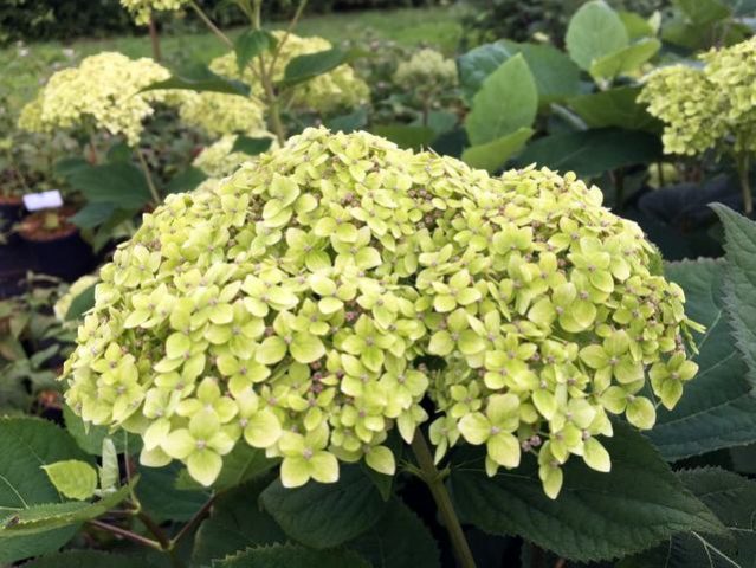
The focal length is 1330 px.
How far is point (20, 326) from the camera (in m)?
0.967
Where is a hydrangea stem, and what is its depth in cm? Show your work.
Location: (148, 176)
Opposite edges: (137, 147), (159, 204)
Size in pixels = sqrt((159 - 137)^2 + (204 - 147)^2) = 61 px
Actual size: about 4.1 cm
Distance = focal length * actual size / size in pixels = 1330 * 4.1 / 61 = 89.4 cm
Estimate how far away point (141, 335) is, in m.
0.495
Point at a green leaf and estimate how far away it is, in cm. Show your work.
Location: (585, 503)
Opposite edges: (454, 501), (715, 517)
Size in pixels = sqrt((715 - 454)^2 + (517 - 501)^2) = 261 px
Actual size: about 10.0 cm
Distance = focal length * actual size / size in pixels = 1330 * 10.0 / 261 = 51.0 cm
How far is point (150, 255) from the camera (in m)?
0.509
